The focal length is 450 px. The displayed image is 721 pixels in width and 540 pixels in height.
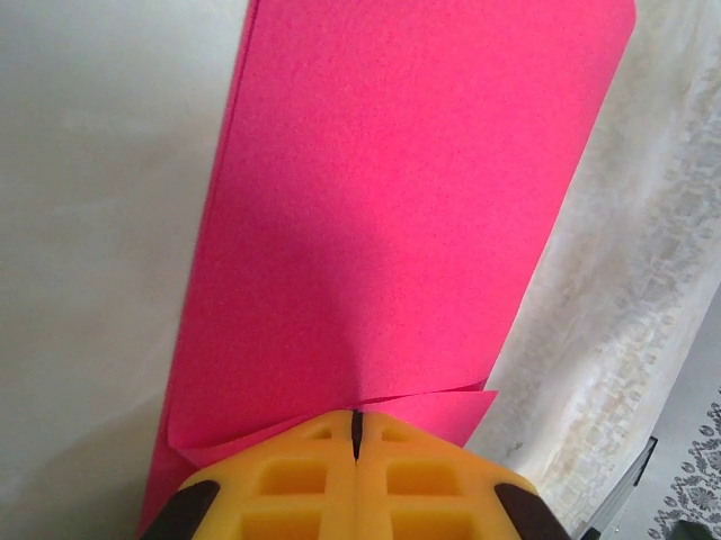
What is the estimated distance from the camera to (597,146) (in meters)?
0.13

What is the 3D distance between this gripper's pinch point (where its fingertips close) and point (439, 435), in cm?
4.2

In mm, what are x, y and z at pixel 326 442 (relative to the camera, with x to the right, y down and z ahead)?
(-5, 29, 76)

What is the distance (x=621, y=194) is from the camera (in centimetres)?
16.1

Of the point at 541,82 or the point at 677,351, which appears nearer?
the point at 541,82

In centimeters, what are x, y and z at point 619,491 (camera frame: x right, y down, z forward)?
(30.4, 24.8, 50.0)

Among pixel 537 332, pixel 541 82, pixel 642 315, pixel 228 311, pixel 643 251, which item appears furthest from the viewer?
pixel 642 315

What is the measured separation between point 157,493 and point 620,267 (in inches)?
7.71

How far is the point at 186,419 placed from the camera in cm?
6.5

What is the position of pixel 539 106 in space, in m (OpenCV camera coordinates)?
(0.042, -0.038, 0.100)

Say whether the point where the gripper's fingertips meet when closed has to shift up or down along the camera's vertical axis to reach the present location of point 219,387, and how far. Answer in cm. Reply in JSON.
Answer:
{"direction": "up", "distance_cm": 1.7}

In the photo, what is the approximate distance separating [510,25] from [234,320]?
7.5 centimetres

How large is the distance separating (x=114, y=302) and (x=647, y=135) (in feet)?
0.59

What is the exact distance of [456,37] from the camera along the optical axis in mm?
75

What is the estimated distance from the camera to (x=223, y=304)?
6.1cm

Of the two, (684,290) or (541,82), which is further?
(684,290)

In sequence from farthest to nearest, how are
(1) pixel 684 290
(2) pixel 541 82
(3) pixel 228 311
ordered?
1. (1) pixel 684 290
2. (2) pixel 541 82
3. (3) pixel 228 311

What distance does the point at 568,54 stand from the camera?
0.10 metres

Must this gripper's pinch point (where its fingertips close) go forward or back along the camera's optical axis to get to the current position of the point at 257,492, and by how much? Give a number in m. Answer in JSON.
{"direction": "back", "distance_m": 0.029}

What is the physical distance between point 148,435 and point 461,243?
0.225 feet

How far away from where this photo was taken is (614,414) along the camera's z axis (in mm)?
310

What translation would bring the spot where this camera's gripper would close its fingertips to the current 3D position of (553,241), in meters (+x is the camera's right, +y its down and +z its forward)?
(0.060, -0.044, 0.040)

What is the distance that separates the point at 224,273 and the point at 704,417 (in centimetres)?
69.6

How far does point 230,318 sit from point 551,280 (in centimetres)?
11.6

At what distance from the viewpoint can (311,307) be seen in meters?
0.07

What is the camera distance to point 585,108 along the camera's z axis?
11.8 cm

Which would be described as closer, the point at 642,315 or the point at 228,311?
the point at 228,311
